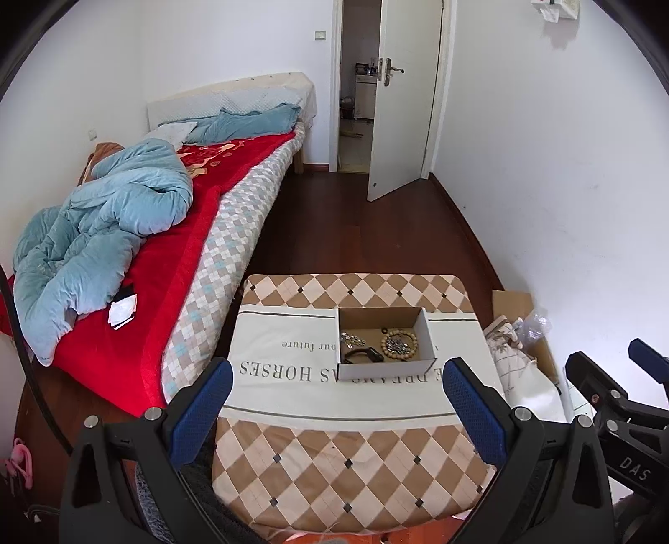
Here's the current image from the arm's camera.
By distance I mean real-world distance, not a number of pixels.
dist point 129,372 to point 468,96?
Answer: 221.3 centimetres
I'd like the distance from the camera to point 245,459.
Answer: 34.7 centimetres
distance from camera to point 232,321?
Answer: 63.8 centimetres
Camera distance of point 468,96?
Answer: 126.1 centimetres
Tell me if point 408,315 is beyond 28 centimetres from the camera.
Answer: yep
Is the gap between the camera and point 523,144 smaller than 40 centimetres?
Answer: nope
